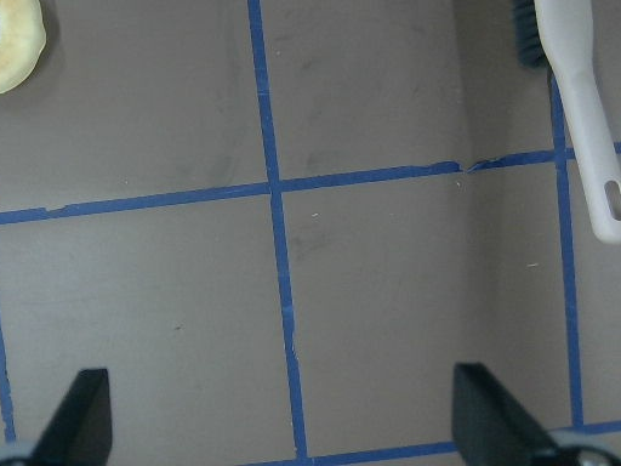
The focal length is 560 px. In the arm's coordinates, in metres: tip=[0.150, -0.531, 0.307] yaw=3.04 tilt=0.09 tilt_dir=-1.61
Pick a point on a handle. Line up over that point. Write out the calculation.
Handle: at (593, 145)
Going straight down, the gripper lands at: (254, 243)
Gap right in the image ~ 0.236 m
Gap up in the image ~ 0.076 m
Image right, in the arm's axes = (cos(yaw), sin(yaw)) = (cos(3.04), sin(3.04)) = (-0.995, 0.101)
Image up, in the arm's axes = (-sin(yaw), cos(yaw)) = (-0.101, -0.995)
Move = gap right * image right + gap up * image up = 0.236 * (-0.995, 0.101) + 0.076 * (-0.101, -0.995) = (-0.242, -0.052) m
Goal = tip + move = (0.150, -0.531) + (-0.242, -0.052) = (-0.092, -0.583) m
Distance to move = sqrt((-0.242)**2 + (-0.052)**2) = 0.248 m
Lined up before moving (within 0.02 m)? 0.248 >= 0.02, so no
